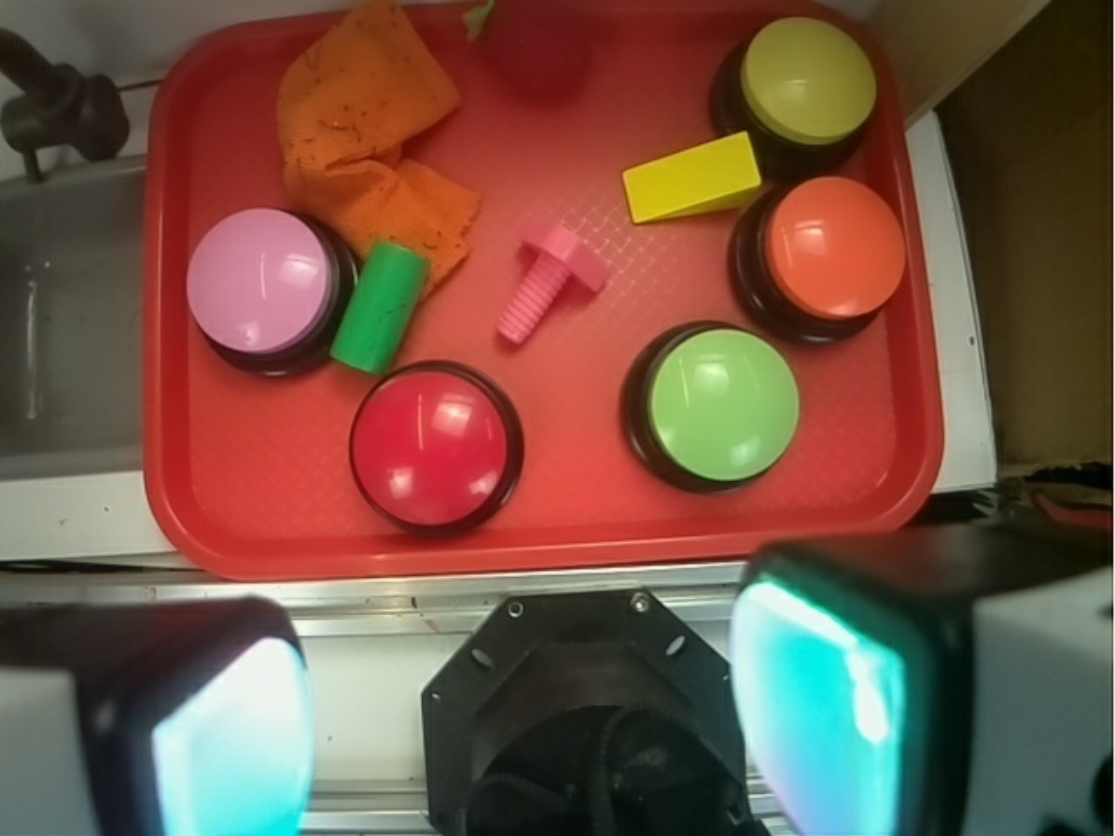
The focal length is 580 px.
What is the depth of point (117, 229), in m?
0.332
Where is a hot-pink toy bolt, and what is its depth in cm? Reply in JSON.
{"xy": [549, 277], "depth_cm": 27.6}
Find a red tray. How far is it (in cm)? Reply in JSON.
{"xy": [525, 539], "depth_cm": 28.9}
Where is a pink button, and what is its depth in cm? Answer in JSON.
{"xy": [263, 281], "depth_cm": 26.7}
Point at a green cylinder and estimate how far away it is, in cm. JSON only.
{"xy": [380, 305], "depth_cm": 26.9}
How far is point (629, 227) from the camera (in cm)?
30.1
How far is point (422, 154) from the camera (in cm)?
30.3
